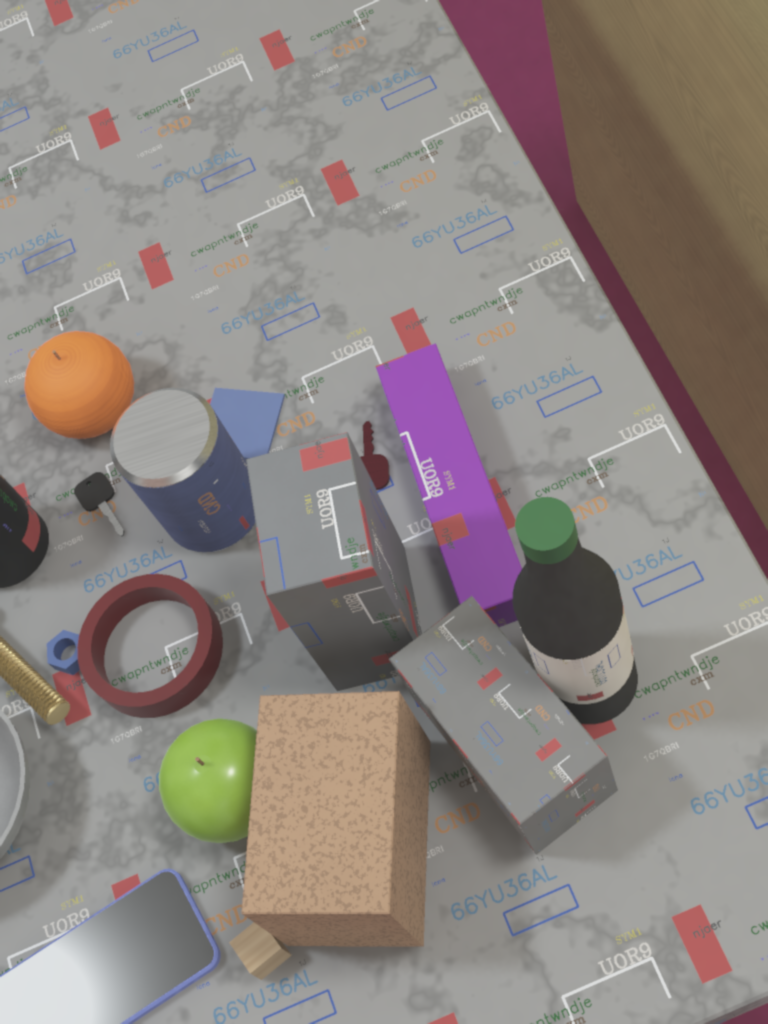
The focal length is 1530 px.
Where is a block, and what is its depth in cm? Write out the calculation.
Location: (259, 950)
Edges: (244, 931), (274, 968)
Size in the image = √((274 − 244)² + (968 − 931)²) = 48 px
True size ≈ 2.9 cm
Depth = focal length × true size / size in the image = 1530 × 2.9 / 48 = 92.4 cm
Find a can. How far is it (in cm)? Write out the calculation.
Location: (185, 469)
Edges: (145, 505), (230, 436)
Size in the image = √((230 − 145)² + (505 − 436)²) = 109 px
True size ≈ 7.3 cm
Depth = focal length × true size / size in the image = 1530 × 7.3 / 109 = 102.5 cm
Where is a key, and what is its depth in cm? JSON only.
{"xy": [374, 460], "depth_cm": 107.3}
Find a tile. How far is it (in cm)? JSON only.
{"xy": [248, 418], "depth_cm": 111.2}
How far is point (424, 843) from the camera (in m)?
0.939
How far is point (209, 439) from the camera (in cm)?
98.4
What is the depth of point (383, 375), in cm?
106.2
